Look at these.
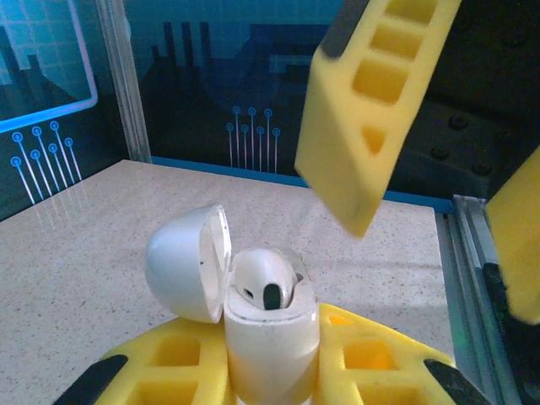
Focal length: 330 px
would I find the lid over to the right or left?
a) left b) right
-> a
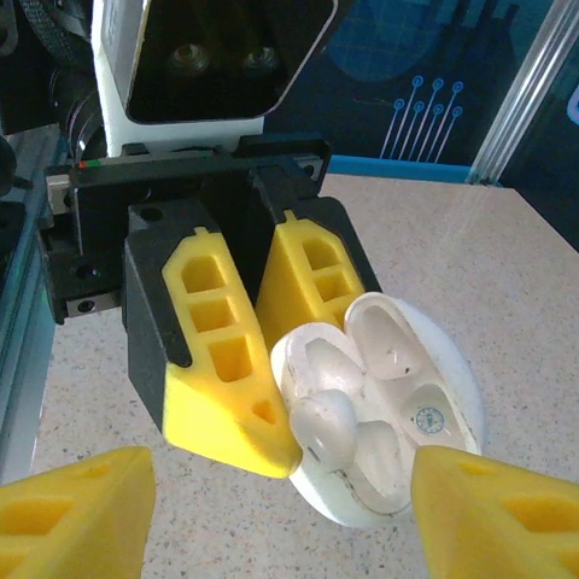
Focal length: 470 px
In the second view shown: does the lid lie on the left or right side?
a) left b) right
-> b
